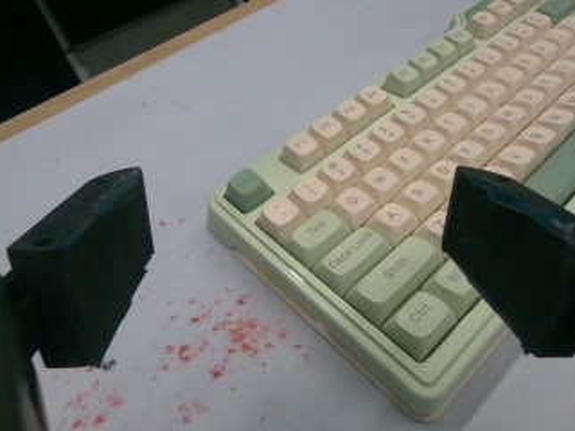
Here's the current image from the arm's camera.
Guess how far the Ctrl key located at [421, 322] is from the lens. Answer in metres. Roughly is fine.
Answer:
Looks like 0.14 m.
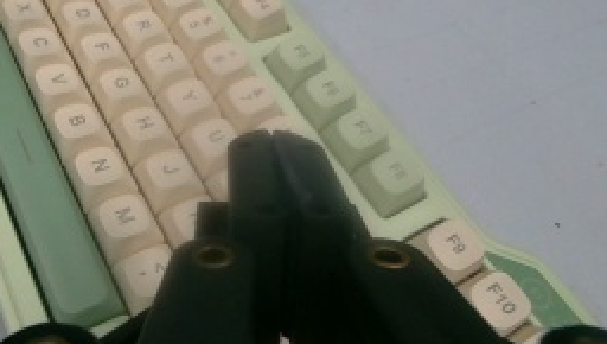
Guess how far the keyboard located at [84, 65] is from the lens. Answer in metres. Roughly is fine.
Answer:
Looks like 0.17 m.
